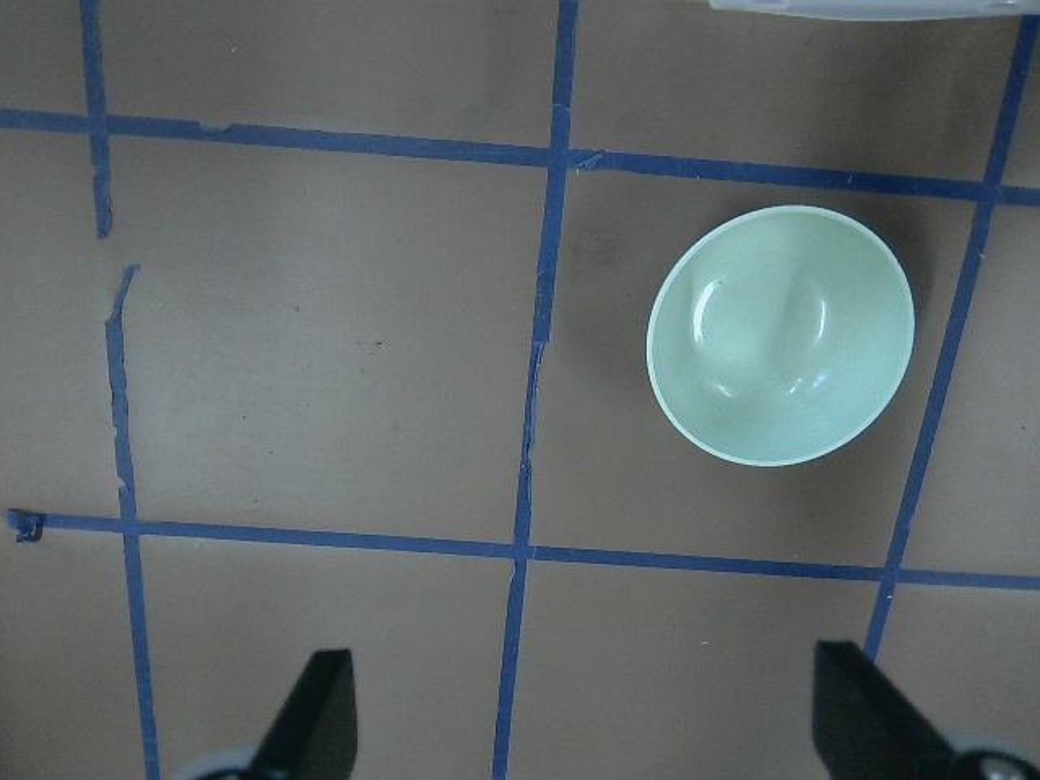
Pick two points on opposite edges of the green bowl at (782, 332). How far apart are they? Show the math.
True span ≈ 13.6 cm
Opposite edges: (650, 379), (909, 293)
Span in the image = √((909 − 650)² + (379 − 293)²) = 273 px
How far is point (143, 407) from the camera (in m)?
0.452
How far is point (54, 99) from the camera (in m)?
0.398
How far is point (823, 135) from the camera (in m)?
0.406
